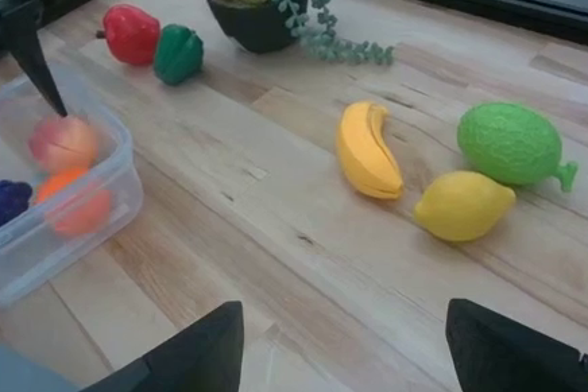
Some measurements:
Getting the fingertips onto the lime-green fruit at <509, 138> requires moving 11.8 centimeters to the right, 2.0 centimeters up and 18.7 centimeters forward.
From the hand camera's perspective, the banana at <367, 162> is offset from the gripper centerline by 0.1 centimeters up.
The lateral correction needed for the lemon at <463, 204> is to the right.
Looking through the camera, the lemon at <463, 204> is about 26.0 centimeters away.
